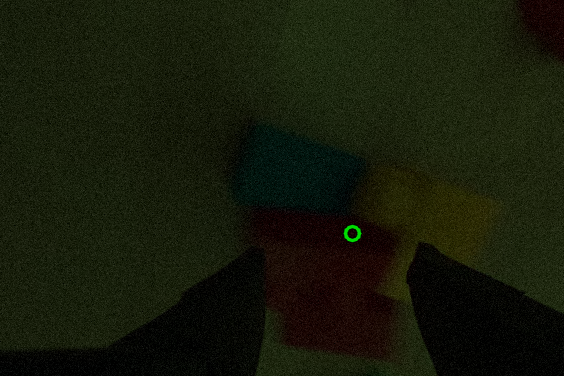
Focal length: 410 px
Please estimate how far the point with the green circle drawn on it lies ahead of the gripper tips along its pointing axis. 5.4 cm
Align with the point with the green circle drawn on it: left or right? Right
